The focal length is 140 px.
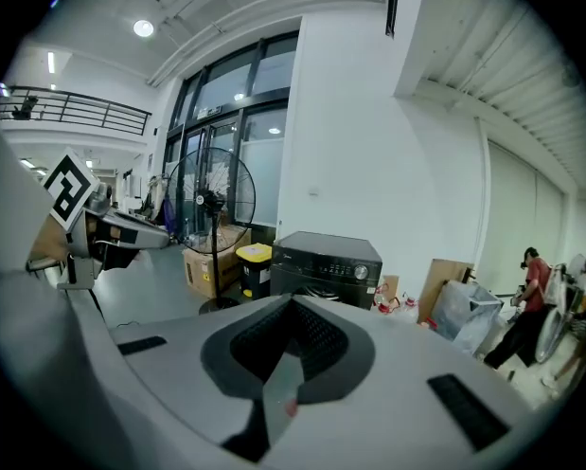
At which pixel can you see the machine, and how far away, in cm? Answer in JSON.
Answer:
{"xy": [328, 265], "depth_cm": 70.2}

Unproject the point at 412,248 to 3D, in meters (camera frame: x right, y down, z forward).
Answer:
(1.162, 0.151, 1.166)

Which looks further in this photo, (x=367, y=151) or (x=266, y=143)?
(x=266, y=143)

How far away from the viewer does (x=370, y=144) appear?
3.695 ft

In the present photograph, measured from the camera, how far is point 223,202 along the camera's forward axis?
1052mm

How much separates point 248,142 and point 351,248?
7.016 ft

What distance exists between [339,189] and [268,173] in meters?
1.076

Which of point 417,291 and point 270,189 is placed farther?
point 270,189

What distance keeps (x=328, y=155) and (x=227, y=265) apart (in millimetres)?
1603

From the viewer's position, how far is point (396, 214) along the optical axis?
1170mm

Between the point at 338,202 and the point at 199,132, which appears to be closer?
the point at 338,202

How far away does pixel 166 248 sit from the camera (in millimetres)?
2494

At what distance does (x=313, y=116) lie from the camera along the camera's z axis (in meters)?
1.241

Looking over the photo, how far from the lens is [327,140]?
4.129 feet

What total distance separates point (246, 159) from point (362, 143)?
1.646 metres

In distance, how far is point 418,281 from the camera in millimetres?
1185

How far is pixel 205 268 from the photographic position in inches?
51.44

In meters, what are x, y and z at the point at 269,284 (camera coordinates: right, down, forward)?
(-0.265, 0.561, 1.570)
